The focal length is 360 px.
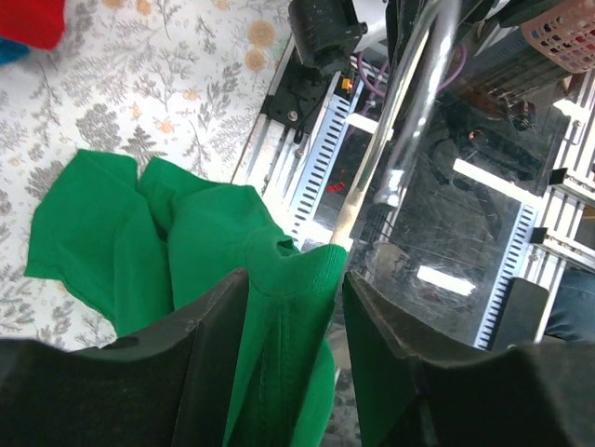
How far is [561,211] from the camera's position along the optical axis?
2.108 feet

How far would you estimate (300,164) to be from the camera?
539 millimetres

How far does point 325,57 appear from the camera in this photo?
418 mm

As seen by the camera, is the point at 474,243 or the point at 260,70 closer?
the point at 260,70

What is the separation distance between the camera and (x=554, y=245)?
611mm

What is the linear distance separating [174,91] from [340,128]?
0.246 metres

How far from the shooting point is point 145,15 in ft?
1.614

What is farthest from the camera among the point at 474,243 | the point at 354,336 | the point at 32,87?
the point at 474,243

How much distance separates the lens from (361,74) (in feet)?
1.812

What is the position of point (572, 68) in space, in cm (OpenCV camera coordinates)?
(47.0, -27.5, 61.7)

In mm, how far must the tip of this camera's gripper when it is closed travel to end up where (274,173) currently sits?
395

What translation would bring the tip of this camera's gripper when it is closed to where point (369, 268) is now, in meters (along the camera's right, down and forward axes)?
(0.112, 0.044, 0.414)

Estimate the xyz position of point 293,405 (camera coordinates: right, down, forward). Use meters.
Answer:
(-0.002, 0.066, 0.134)

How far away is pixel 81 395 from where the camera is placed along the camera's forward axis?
0.143 feet

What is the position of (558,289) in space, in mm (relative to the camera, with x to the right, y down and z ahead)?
(468, 110, 646)

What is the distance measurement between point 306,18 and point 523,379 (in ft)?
1.452

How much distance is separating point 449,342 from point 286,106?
1.621 feet

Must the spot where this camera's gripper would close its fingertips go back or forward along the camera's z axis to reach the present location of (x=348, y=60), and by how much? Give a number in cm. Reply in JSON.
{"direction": "forward", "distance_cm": 28.5}

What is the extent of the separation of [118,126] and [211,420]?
0.488 m

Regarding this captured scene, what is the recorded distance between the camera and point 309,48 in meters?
0.408

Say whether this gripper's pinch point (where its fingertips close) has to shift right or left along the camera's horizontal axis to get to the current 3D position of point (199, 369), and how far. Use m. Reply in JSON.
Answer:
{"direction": "left", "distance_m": 0.019}

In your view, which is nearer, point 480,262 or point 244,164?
point 244,164

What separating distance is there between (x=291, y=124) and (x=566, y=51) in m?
0.473

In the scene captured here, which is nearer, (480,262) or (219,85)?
(219,85)

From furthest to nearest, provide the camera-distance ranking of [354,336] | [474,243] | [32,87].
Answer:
[474,243]
[32,87]
[354,336]

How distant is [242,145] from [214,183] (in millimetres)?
69

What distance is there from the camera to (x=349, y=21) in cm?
40.4
